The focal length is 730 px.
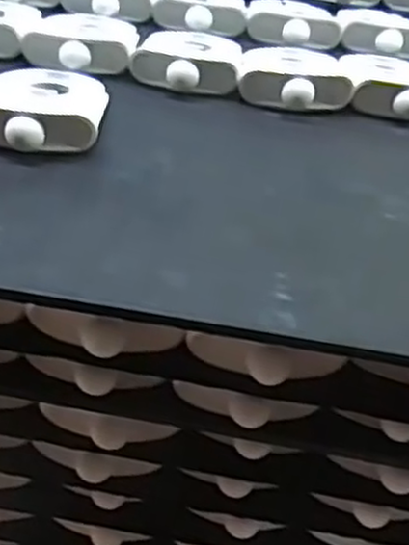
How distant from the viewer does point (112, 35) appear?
43.2 centimetres

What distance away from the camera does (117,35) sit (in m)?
0.43

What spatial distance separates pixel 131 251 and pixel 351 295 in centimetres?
8.1

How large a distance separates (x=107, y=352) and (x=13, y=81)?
0.547 feet

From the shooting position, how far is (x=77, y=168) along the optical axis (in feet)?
1.03

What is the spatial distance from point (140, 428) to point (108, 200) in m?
0.09

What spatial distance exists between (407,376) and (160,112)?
0.608ft

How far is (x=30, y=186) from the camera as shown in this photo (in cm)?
29.9

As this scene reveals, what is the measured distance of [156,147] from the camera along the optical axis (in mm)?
335

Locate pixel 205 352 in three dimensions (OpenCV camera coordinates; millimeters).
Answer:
(0, 29, 262)

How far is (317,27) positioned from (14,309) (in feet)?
0.95

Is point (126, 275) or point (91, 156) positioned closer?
point (126, 275)

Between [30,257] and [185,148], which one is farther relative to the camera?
[185,148]

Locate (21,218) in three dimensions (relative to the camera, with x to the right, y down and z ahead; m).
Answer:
(-0.071, -0.021, 0.279)

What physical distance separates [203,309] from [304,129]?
15.8 centimetres

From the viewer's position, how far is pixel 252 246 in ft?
0.90

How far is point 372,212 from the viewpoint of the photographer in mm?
309

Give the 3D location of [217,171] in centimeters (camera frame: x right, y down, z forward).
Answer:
(0.5, -4.4, 32.3)

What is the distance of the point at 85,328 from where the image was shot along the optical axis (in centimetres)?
25.3

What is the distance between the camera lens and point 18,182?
298 mm
